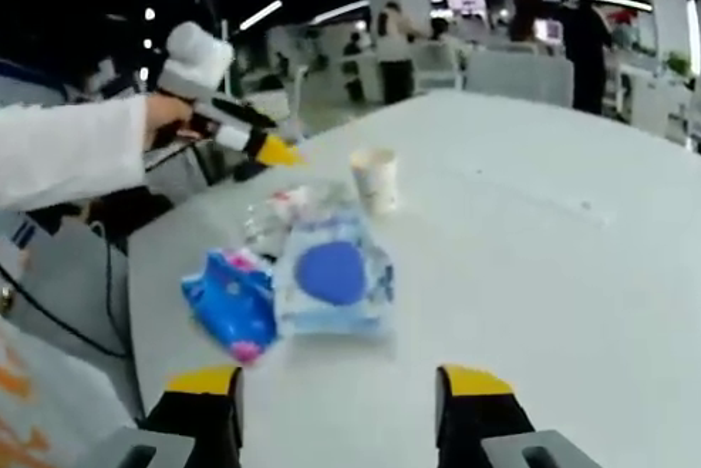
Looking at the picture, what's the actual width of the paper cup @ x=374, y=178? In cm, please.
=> 5.6
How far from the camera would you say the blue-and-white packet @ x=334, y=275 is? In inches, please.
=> 12.7
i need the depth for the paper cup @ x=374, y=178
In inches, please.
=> 15.5
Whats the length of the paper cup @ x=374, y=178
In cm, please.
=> 10.1
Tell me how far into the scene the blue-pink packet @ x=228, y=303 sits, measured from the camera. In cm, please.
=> 30.2
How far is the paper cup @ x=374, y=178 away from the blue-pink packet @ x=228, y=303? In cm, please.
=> 24.1
